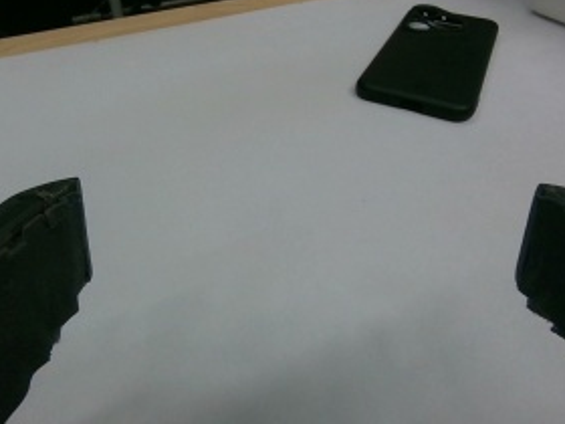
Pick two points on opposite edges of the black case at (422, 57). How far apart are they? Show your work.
Actual span ≈ 7.4 cm
Endpoints: (383, 47), (484, 74)
Span in the image = √((484 - 383)² + (74 - 47)²) = 105 px
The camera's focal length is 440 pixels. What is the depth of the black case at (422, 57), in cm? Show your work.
Depth = focal length · actual span / span in the image = 440 · 7.4 / 105 = 31.0 cm
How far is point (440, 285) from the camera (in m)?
0.18
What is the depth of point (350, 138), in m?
0.26
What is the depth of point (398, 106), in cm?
28.8
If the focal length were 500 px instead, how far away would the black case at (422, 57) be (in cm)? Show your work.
Depth = focal length · actual span / span in the image = 500 · 7.4 / 105 = 35.2 cm
